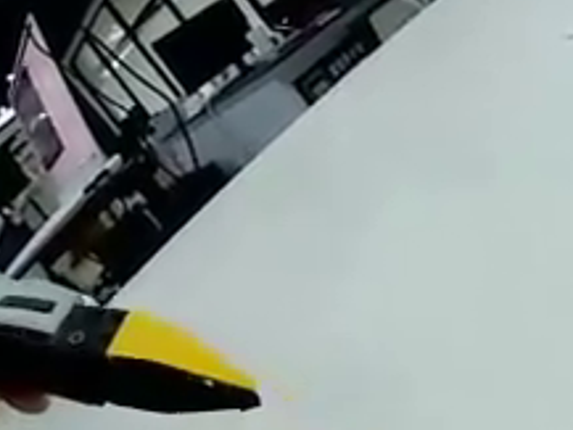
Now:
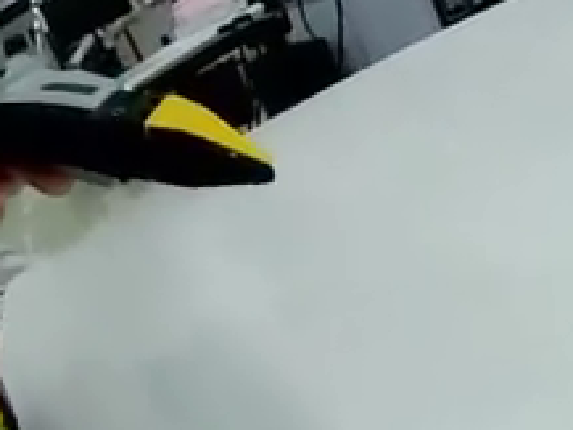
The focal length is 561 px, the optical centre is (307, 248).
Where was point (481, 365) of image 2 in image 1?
[304, 426]
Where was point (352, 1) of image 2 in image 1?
[227, 119]
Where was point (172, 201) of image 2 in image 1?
hidden
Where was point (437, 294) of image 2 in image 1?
[271, 375]
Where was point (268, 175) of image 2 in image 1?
moved
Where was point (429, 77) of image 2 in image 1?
[276, 177]
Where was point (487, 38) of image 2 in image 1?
[325, 122]
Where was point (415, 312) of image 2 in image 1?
hidden
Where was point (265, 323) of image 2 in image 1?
out of view
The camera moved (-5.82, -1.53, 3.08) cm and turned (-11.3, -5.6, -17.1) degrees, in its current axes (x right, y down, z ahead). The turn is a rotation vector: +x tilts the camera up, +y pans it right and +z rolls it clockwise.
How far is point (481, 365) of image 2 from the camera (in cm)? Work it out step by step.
Match in image 1: (304, 426)
Lens distortion: too large to triangulate
Depth ≈ 19.6 cm
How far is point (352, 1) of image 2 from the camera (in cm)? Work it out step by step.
Match in image 1: (227, 119)
Lens distortion: too large to triangulate
Depth ≈ 216.5 cm
